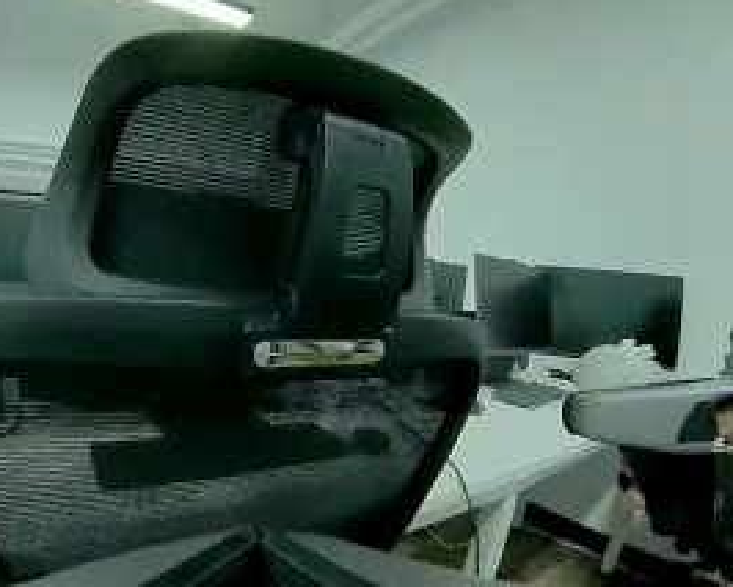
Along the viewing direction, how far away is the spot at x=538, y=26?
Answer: 79.0 inches
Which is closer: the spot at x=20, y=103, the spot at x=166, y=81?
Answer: the spot at x=166, y=81
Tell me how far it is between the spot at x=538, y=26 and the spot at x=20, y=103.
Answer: 129.2 inches
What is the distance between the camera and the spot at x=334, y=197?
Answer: 8.4 inches
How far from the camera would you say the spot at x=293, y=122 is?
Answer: 9.3 inches
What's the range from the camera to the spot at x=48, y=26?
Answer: 84.2 inches
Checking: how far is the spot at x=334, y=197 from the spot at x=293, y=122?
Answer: 2.4 inches
